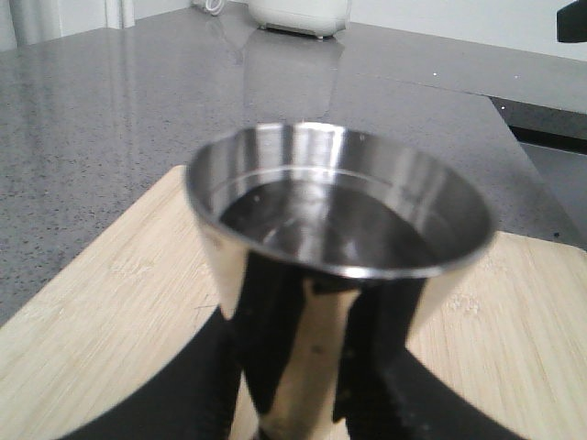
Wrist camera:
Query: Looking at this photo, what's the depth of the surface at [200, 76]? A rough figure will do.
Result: approximately 56cm
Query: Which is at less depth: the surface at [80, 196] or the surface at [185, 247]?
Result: the surface at [185, 247]
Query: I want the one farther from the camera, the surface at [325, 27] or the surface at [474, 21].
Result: the surface at [474, 21]
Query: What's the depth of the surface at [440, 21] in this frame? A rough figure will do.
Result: approximately 115cm
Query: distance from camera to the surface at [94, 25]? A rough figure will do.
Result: approximately 69cm
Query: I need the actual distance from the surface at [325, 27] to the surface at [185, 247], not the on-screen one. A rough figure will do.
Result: approximately 74cm
